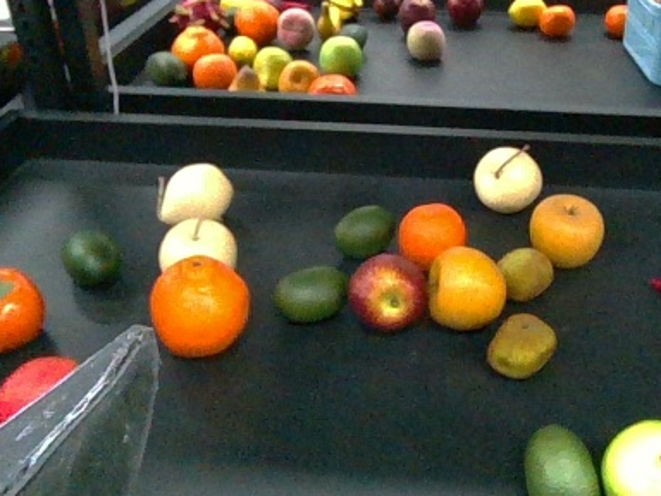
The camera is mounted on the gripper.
Measure the straight-line distance from the spot at pixel 302,426 to the spot at pixel 276,402. Answer in cm. A rough figure will do. Don't use digits.

Four centimetres

Depth check: is the round orange-yellow fruit seen at 463,288 in front of the spot at pixel 644,66 from the camera's point of view?

Yes

Checking: how far is the spot at pixel 276,402 from my camera right now? Answer in cm. A rough figure will do. Don't use digits.

Sixty-five centimetres

Say the depth of the spot at pixel 302,426. Answer in cm. A rough figure will do. Don't use digits.

Sixty-three centimetres

